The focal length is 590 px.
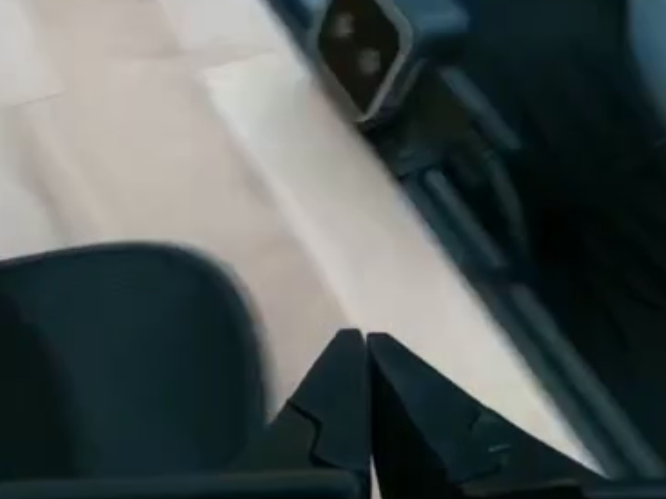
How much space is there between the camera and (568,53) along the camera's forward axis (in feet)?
1.837

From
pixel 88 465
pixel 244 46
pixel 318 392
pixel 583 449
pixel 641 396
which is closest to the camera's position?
pixel 318 392

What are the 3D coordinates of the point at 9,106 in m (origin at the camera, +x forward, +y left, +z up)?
(0.197, 0.111, 0.049)

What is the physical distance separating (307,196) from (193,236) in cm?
4.3

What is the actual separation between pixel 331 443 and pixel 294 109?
17.7cm

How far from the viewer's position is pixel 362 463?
6.2 centimetres

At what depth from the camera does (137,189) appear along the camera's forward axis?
0.630 feet

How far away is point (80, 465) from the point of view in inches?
5.63

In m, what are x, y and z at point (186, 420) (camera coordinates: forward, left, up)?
(0.152, 0.039, -0.045)

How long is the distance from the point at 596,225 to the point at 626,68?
159mm

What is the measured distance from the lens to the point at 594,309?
0.524m

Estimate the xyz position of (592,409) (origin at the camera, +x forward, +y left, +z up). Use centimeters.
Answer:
(19.0, -8.3, -5.1)

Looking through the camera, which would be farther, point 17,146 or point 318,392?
point 17,146

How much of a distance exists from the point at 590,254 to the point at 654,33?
8.48 inches

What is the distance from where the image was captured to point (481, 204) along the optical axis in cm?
20.6

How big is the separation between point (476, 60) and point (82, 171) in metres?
0.467

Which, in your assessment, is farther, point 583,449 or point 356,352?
point 583,449

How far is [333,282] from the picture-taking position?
19.1 cm

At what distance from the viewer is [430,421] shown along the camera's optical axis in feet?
0.231

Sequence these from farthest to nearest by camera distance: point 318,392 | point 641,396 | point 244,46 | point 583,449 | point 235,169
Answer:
point 641,396, point 244,46, point 235,169, point 583,449, point 318,392

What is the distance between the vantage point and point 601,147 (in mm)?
529

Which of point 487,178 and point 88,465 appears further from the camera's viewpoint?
point 487,178

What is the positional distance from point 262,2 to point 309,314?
14.6cm
